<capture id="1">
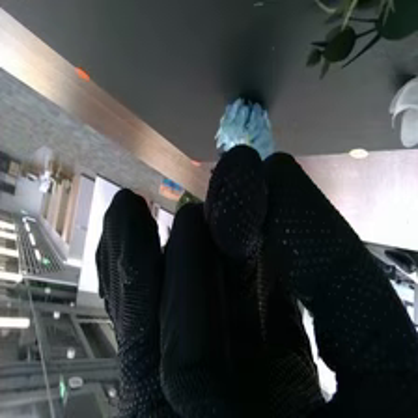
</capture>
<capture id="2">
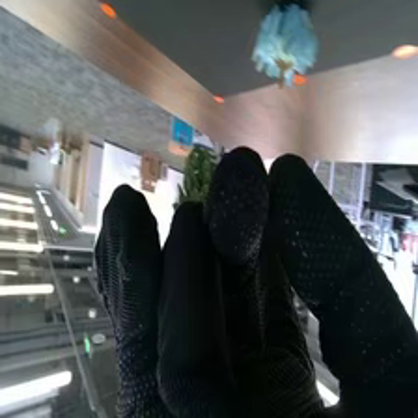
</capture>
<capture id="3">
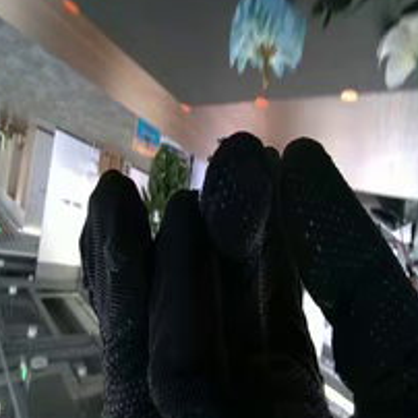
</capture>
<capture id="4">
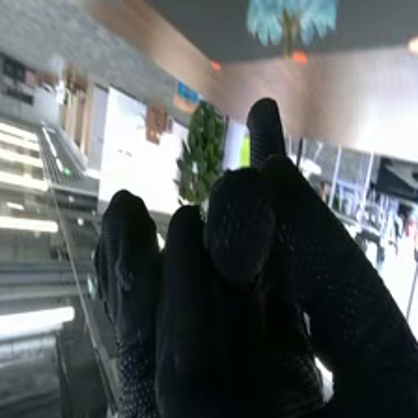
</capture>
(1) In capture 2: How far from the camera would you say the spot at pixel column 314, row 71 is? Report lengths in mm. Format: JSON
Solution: {"estimate_mm": 214}
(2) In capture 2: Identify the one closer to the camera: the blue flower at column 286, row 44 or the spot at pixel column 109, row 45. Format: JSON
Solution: {"estimate": "blue flower at column 286, row 44"}
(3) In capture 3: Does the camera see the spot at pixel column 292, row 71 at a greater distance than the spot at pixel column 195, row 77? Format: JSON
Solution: {"estimate": false}
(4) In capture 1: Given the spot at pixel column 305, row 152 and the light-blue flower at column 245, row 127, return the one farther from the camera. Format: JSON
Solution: {"estimate": "spot at pixel column 305, row 152"}
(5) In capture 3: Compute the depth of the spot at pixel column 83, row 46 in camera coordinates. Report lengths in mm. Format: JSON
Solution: {"estimate_mm": 270}
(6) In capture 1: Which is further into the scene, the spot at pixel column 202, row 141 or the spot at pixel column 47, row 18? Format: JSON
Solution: {"estimate": "spot at pixel column 202, row 141"}
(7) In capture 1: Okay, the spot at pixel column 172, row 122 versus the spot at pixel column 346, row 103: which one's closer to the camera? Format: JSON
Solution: {"estimate": "spot at pixel column 346, row 103"}
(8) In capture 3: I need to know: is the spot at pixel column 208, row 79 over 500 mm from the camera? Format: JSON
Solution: {"estimate": false}
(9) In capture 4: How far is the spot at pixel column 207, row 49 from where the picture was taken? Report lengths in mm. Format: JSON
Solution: {"estimate_mm": 254}
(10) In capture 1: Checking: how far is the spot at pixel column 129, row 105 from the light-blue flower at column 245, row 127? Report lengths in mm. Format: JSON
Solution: {"estimate_mm": 139}
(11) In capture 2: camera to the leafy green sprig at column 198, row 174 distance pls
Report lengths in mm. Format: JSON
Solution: {"estimate_mm": 2239}
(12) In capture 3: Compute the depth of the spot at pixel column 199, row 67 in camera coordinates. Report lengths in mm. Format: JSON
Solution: {"estimate_mm": 250}
